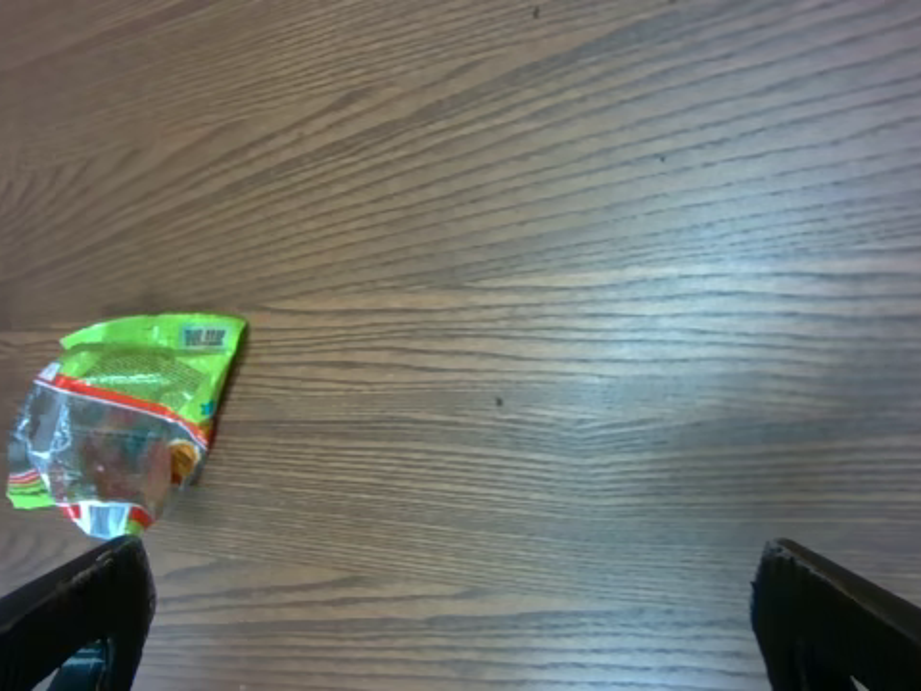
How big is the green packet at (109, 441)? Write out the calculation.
Real size ~ 13.4 cm
Edge pixels: (79, 524), (156, 315)
Size in the image = sqrt((156 - 79)**2 + (524 - 315)**2) = 223 px
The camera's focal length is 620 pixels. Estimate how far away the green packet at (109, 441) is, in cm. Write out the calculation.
Distance = focal length * real size / size in the image = 620 * 13.4 / 223 = 37.3 cm
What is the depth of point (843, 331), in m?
0.264
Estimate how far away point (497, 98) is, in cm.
32.7
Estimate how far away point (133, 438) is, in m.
0.376
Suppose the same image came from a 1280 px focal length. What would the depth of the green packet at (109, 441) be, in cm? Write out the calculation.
Distance = focal length * real size / size in the image = 1280 * 13.4 / 223 = 76.9 cm
